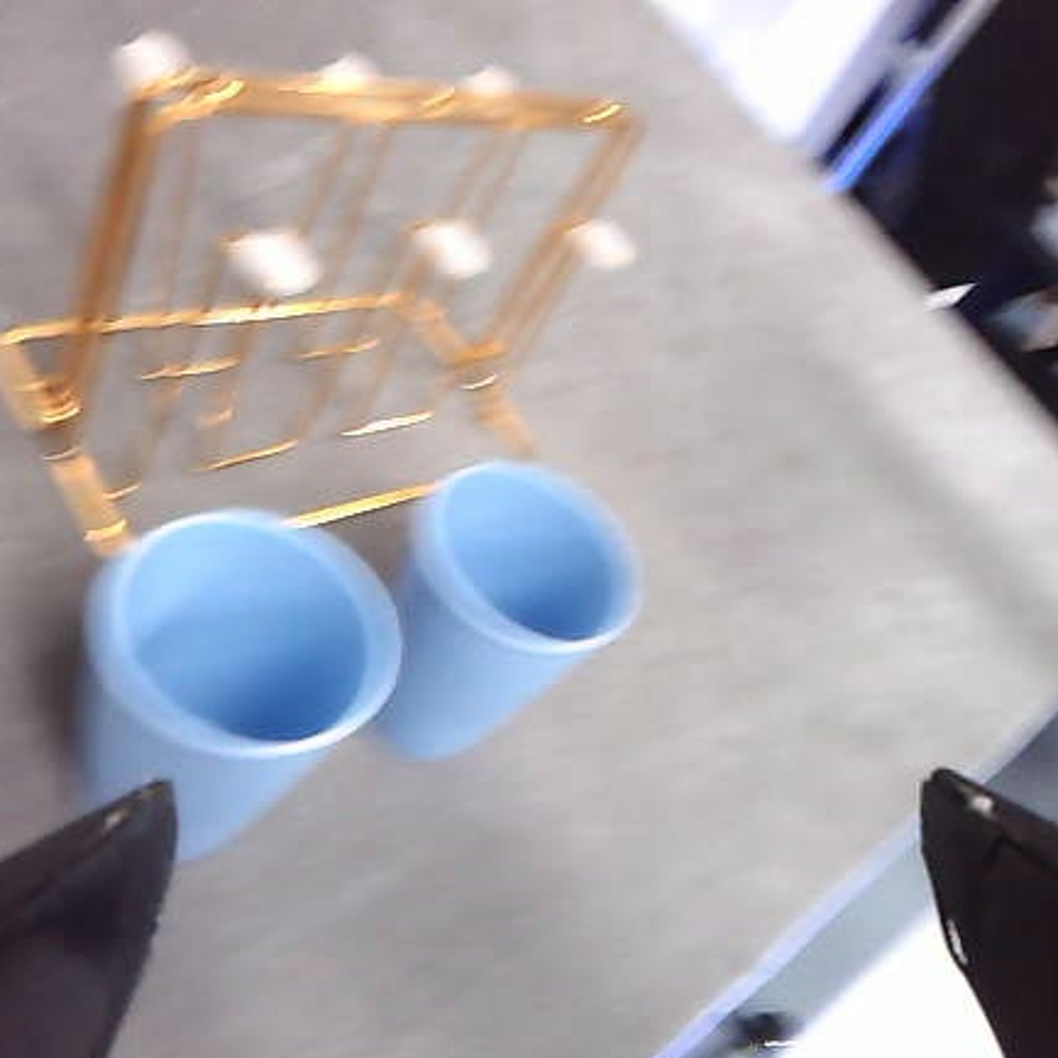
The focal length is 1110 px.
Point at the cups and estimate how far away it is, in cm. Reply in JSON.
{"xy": [240, 646], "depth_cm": 37.9}
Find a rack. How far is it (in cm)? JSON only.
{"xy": [377, 98], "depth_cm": 39.8}
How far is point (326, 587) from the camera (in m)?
0.36
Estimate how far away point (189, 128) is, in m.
0.61
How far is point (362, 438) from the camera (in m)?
0.54
